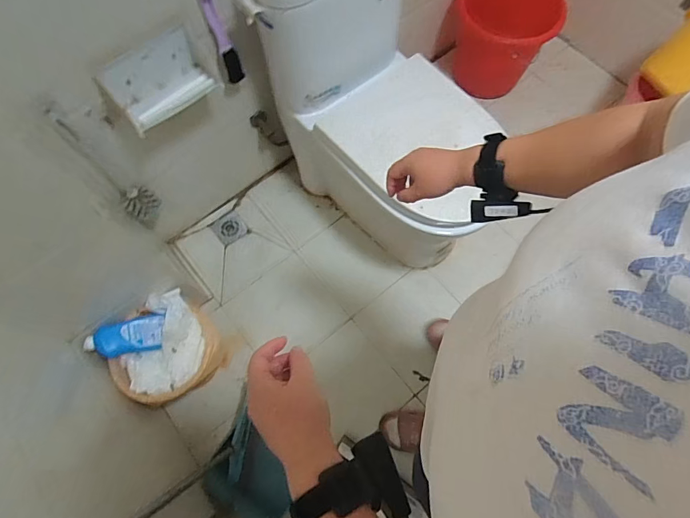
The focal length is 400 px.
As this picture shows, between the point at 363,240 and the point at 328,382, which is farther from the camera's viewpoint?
the point at 363,240

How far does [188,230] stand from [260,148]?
37.3 cm

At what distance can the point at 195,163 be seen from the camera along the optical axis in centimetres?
121.0

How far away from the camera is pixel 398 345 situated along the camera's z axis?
4.099 feet

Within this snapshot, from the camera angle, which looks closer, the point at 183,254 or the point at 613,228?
the point at 613,228

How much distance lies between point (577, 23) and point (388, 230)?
1.165 meters

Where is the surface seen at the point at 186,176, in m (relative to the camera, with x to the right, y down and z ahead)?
(-0.485, -0.251, 1.228)

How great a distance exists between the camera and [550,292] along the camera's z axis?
22.9 cm

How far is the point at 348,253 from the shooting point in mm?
1388

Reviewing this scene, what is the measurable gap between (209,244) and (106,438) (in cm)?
63.3

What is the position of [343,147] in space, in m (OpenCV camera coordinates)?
(-0.005, -0.273, 0.982)

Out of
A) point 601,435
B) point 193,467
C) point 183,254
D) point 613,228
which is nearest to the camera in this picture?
point 601,435

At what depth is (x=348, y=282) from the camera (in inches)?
52.74

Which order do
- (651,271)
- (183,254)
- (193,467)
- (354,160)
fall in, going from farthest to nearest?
(183,254) > (193,467) > (354,160) > (651,271)

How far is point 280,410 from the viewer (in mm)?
350

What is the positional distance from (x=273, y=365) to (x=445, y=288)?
96.5 cm

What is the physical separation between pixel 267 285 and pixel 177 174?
1.432 ft

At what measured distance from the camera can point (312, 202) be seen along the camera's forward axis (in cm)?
143.5

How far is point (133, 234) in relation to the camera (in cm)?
121.7

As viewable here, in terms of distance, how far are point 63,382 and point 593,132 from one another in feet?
4.042

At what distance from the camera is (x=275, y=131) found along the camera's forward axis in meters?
1.286

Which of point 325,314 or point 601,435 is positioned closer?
point 601,435

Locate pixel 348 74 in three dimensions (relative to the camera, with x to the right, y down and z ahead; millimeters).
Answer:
(10, -494, 1073)
